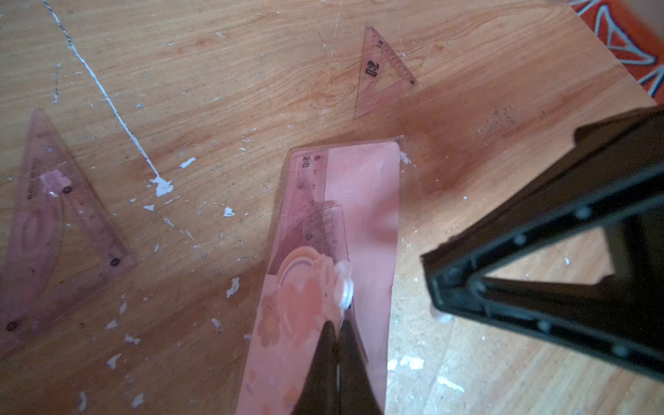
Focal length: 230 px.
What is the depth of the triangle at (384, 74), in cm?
23.0
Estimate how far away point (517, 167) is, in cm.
21.9
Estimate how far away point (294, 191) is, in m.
0.167
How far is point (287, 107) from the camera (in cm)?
18.7
